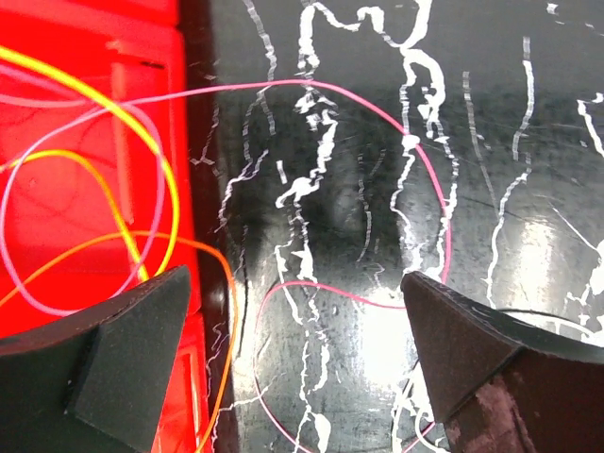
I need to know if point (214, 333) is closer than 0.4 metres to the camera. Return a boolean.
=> true
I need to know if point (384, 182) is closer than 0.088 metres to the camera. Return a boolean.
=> false
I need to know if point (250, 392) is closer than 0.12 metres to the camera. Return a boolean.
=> false
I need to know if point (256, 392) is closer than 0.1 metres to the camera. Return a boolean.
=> false
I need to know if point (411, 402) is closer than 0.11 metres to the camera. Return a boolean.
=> false
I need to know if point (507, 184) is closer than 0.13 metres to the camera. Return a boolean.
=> false
